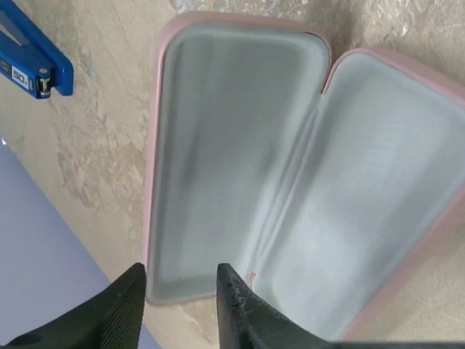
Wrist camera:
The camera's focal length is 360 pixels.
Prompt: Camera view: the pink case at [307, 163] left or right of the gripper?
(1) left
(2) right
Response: (2) right

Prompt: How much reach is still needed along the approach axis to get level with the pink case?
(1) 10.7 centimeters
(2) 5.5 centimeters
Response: (2) 5.5 centimeters

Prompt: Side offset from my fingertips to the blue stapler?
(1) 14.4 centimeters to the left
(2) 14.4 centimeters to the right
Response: (1) 14.4 centimeters to the left

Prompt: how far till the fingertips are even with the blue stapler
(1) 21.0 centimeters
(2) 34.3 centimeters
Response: (1) 21.0 centimeters

